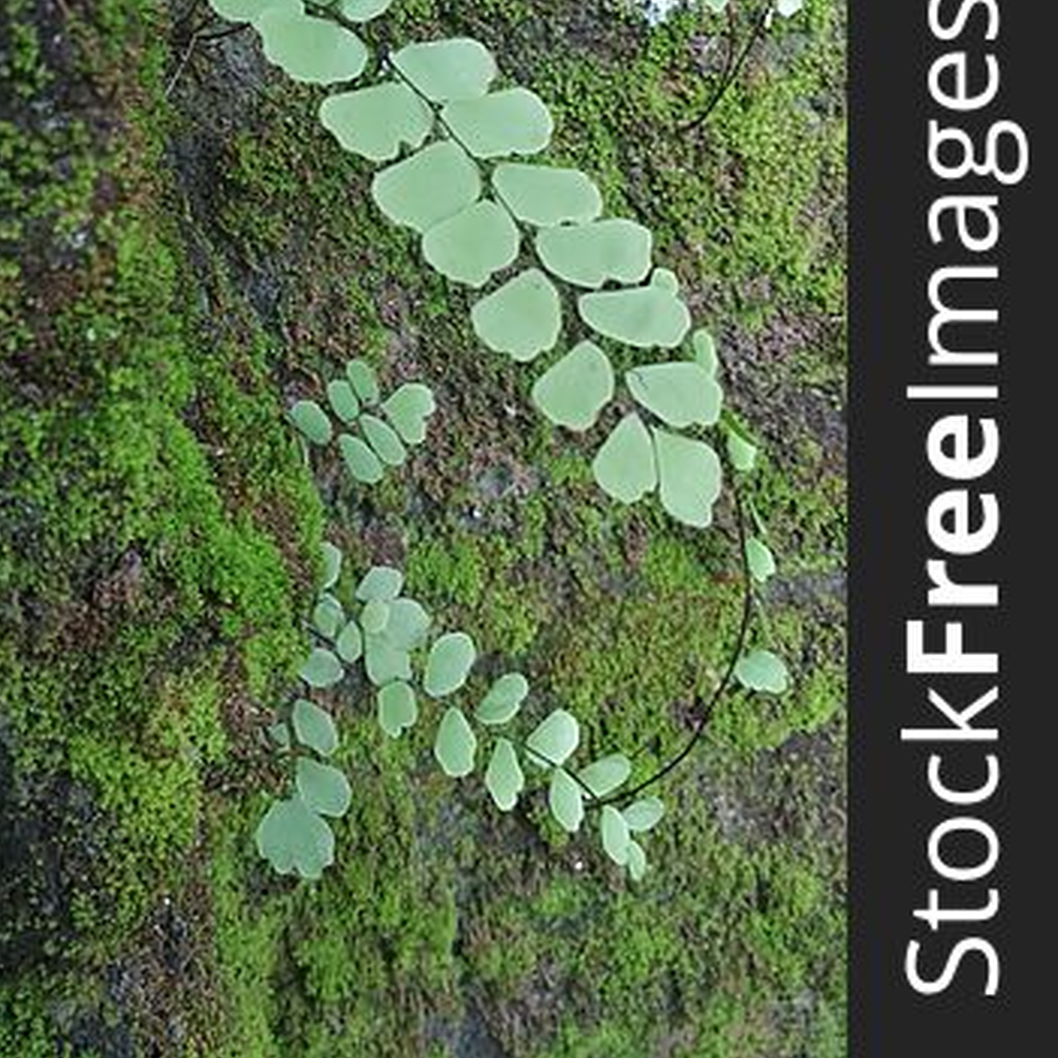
1. the depth at the thin black stem at pixel <724, 676>? Measure in m. Reply in plain English.
I'd estimate 0.417 m.
2. Give the depth of the maidenhair fern at pixel <492, 251> relative to the camera. Measure in m. Reply in plain English.
The depth is 0.317 m.
